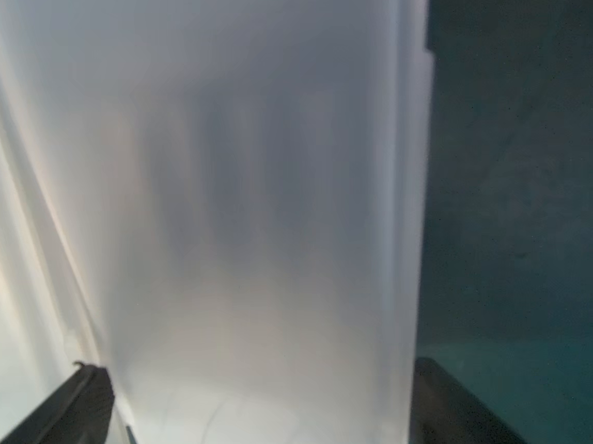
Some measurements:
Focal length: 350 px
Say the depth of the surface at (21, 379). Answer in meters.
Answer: Approx. 0.103 m.
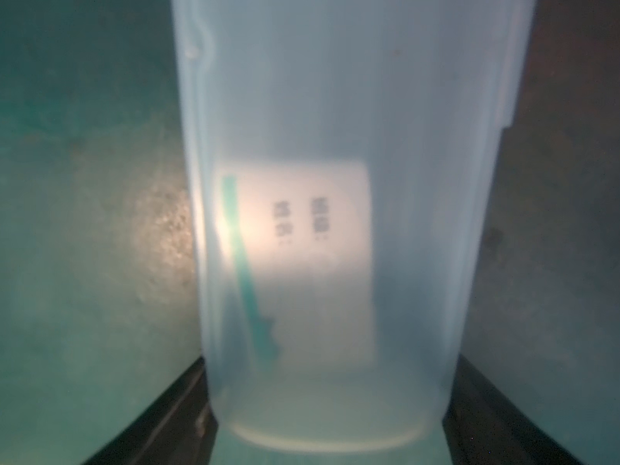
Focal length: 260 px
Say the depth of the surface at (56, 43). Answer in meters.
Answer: Approx. 0.073 m.
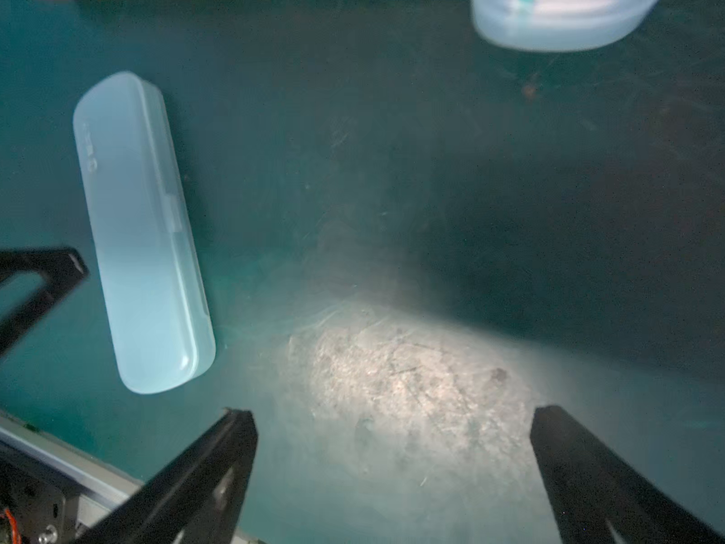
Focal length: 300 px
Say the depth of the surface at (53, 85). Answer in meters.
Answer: Approx. 0.279 m.
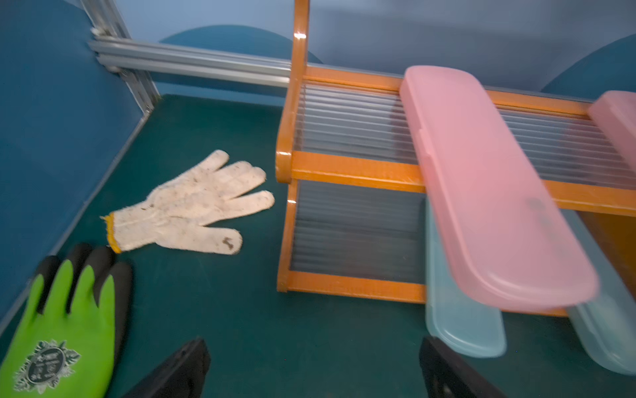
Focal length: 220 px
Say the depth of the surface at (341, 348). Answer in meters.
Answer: Approx. 0.240 m.
